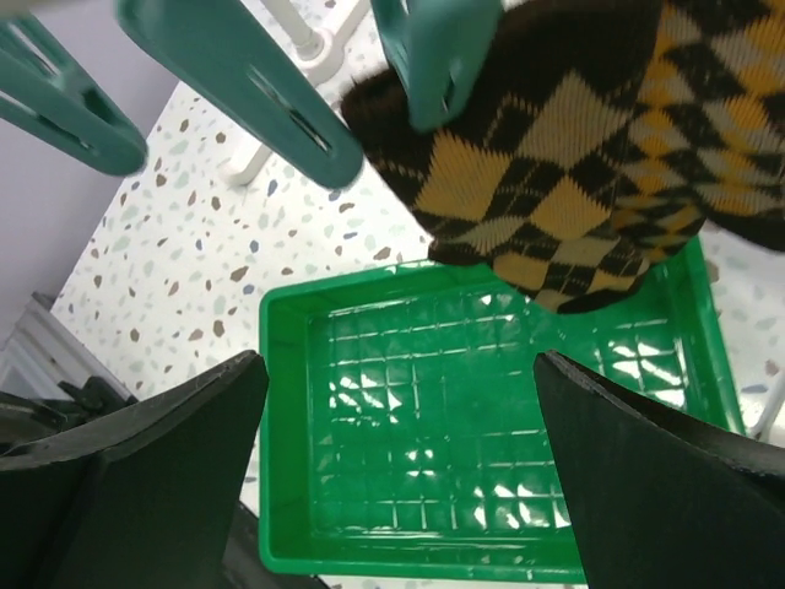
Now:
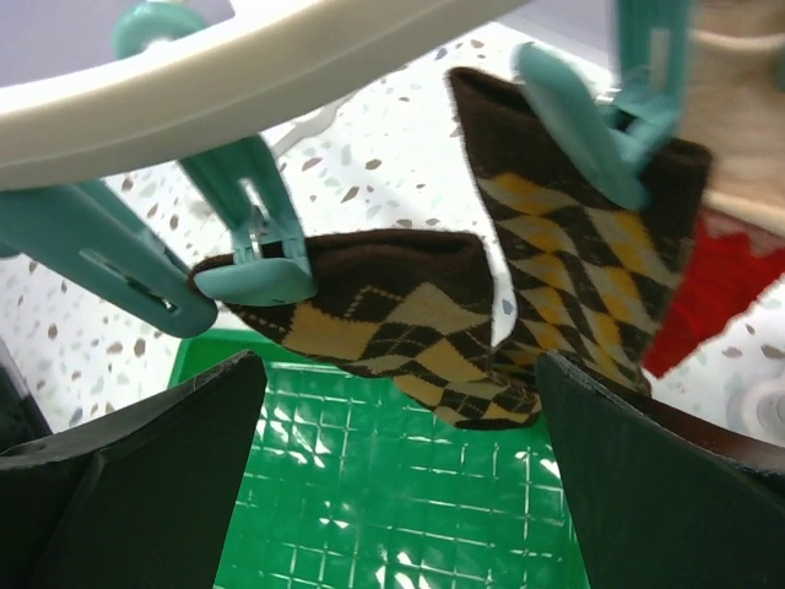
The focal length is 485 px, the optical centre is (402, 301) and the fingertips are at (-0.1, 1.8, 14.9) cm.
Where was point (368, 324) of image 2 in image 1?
[502, 158]
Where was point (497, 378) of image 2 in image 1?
[613, 225]
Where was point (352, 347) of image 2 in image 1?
[481, 199]
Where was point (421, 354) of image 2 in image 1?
[537, 208]
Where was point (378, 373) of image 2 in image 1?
[486, 253]
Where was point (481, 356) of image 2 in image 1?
[608, 185]
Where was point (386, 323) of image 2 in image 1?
[516, 157]
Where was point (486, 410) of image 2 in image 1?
[591, 282]
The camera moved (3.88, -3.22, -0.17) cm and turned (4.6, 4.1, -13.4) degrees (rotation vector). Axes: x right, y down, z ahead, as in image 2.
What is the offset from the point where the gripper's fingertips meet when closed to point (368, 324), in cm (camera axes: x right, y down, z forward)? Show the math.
Same point in image 1: (502, 158)
Lens distortion: small
Corrected for the turn = (502, 158) rotated by (-4.6, -4.1, 13.4) degrees = (490, 223)
Parallax in x = 490 - 368 = 122 px
Pixels from centre = 490 - 402 = 88 px
Depth = (focal length * move right - pixels from centre * move ahead) / parallax = (485 * 3.88 - 88 * (-0.17)) / 122 = (1881.8 - (-14.96)) / 122 = 1896.76 / 122 = 15.5 cm
Right of the camera = (x - centre x) * depth / focal length = (368 - 402) * 15.5 / 485 = -1.1 cm
Down from the camera = (y - centre y) * depth / focal length = (324 - 301) * 15.5 / 485 = 0.7 cm
From the fingertips = (right, down, depth) - fingertips = (-1.1, 0.7, 15.5) - (-0.1, 1.8, 14.9) = (-1.0, -1.1, 0.6) cm
Is that point where the fingertips would close? maybe
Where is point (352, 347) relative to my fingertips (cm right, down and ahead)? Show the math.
Same point in image 1: (481, 199)
Lens distortion: small
Corrected for the turn = (481, 199) rotated by (-4.6, -4.1, 13.4) degrees = (462, 256)
Parallax in x = 462 - 352 = 110 px
Pixels from centre = 462 - 402 = 60 px
Depth = (focal length * move right - pixels from centre * move ahead) / parallax = (485 * 3.88 - 60 * (-0.17)) / 110 = (1881.8 - (-10.2)) / 110 = 1892 / 110 = 17.2 cm
Right of the camera = (x - centre x) * depth / focal length = (352 - 402) * 17.2 / 485 = -1.8 cm
Down from the camera = (y - centre y) * depth / focal length = (347 - 301) * 17.2 / 485 = 1.6 cm
From the fingertips = (right, down, depth) - fingertips = (-1.8, 1.6, 17.2) - (-0.1, 1.8, 14.9) = (-1.7, -0.2, 2.3) cm
Is that point where the fingertips would close? no
